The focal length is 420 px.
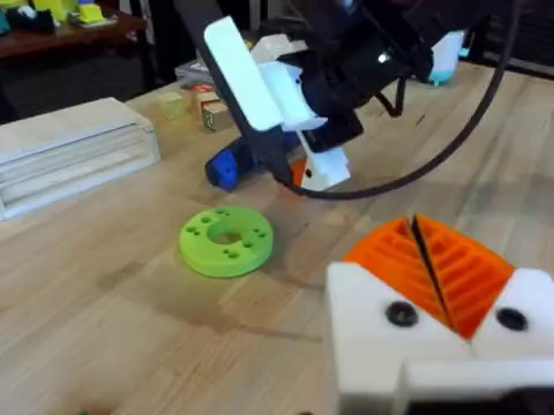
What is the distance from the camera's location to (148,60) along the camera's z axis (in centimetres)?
277.7

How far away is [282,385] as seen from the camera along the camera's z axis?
0.304 m

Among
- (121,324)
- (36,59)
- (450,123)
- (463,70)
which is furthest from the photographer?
(36,59)

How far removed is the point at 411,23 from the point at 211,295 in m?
0.280

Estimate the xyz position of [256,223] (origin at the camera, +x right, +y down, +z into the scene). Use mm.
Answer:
(-19, 16, 422)

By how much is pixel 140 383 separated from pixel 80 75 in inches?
131.04

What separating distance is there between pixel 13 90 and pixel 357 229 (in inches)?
125.52

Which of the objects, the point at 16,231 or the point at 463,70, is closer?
the point at 16,231

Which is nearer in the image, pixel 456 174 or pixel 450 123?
pixel 456 174

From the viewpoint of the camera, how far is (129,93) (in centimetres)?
289.3

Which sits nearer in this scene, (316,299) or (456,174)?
(316,299)

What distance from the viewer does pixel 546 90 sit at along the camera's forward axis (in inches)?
29.94

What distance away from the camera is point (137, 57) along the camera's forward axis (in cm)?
351.8

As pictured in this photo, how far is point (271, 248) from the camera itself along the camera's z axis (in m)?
0.408

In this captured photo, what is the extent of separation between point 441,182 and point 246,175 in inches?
9.59

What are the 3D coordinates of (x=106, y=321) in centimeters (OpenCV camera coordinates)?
(-13.8, 9.3, 35.4)

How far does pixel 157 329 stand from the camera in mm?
346

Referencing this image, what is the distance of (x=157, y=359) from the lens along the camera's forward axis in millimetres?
324

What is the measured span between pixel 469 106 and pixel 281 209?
43.5 centimetres

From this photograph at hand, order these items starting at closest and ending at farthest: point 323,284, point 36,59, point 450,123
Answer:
point 323,284, point 450,123, point 36,59

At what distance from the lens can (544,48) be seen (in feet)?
4.945

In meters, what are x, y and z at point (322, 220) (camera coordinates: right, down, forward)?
(0.050, 0.014, 0.454)

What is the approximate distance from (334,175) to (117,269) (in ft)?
0.750
